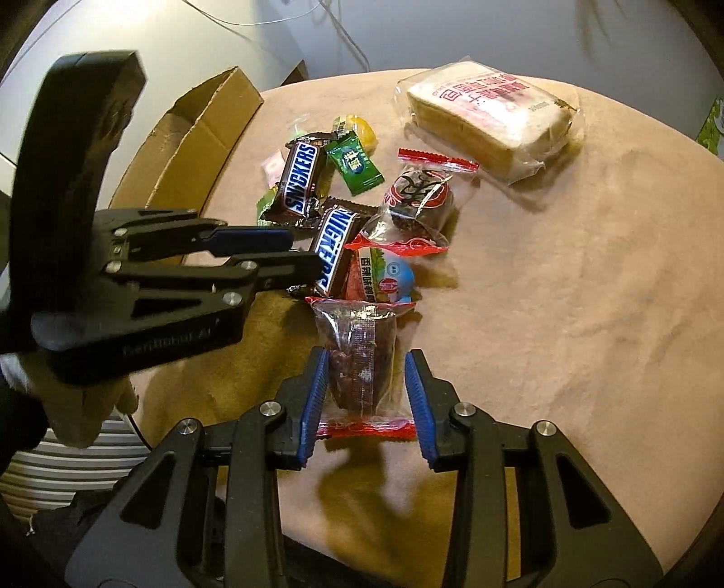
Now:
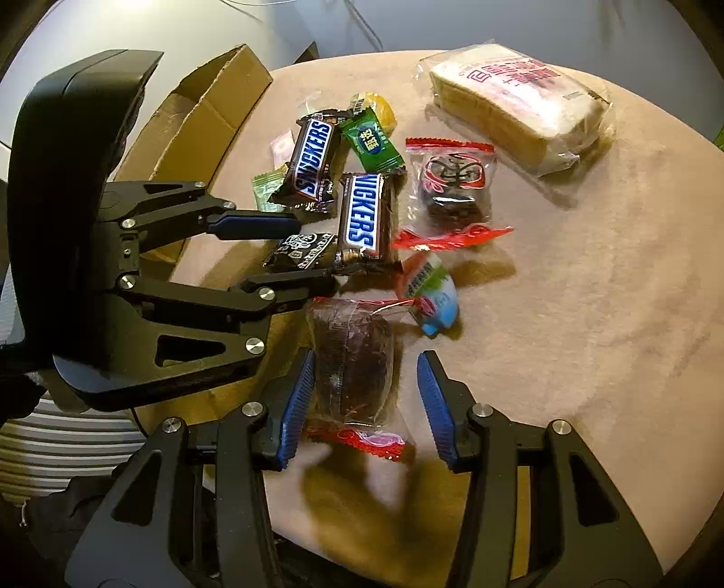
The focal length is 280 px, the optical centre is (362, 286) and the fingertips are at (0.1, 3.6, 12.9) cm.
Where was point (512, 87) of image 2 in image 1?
[481, 103]
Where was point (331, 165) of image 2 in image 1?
[317, 184]
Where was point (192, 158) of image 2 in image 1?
[189, 176]
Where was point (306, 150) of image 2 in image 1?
[294, 171]
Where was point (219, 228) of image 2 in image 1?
[212, 242]
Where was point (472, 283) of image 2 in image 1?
[448, 286]
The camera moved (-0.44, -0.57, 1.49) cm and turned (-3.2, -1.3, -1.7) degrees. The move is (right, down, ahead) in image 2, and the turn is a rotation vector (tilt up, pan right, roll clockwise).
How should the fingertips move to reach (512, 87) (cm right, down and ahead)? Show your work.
Same point in image 1: (481, 103)
Lens distortion: too large to triangulate
Estimated depth ≈ 11.4 cm
Right of the camera ≈ 8.8 cm
Down from the camera ≈ -11.6 cm
From the fingertips = (right, down, depth) − fingertips = (8.8, -11.6, 11.4) − (0.1, 3.6, 12.9) = (8.7, -15.2, -1.5) cm
If I closed now, would that point be between the fingertips? no
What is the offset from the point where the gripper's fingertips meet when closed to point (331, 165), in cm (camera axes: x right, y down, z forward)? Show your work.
Same point in image 1: (317, 184)
Lens distortion: small
Without the rotation = (317, 184) rotated by (3.2, 1.3, 1.7) degrees = (326, 165)
Shift in x = 326 − 331 = -5 px, too small to triangulate
Estimated depth ≈ 16.5 cm
Right of the camera ≈ -2.0 cm
Down from the camera ≈ -7.7 cm
From the fingertips = (right, down, depth) − fingertips = (-2.0, -7.7, 16.5) − (0.1, 3.6, 12.9) = (-2.1, -11.3, 3.6) cm
If I closed now, would that point be between the fingertips? no
